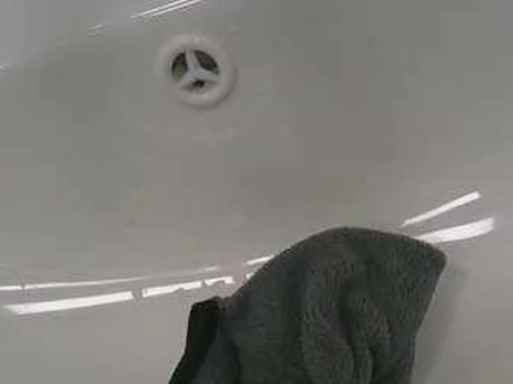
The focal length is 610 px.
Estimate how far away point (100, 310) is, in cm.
28.0
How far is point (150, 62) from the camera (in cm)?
21.9
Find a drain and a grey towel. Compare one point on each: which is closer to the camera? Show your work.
Drain: at (198, 70), depth ≈ 21.8 cm
Grey towel: at (325, 319), depth ≈ 18.5 cm
Depths: 18.5 < 21.8
Closer to the camera: grey towel
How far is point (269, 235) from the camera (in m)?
0.268
